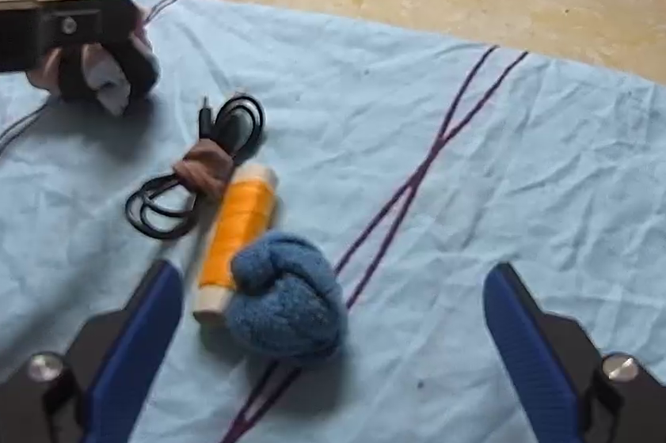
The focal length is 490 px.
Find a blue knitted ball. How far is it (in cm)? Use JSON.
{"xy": [286, 310], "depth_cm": 12.0}
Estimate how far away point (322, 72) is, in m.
0.224
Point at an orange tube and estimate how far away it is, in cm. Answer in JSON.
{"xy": [246, 210], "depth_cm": 15.9}
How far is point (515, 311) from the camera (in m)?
0.092
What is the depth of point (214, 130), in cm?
19.3
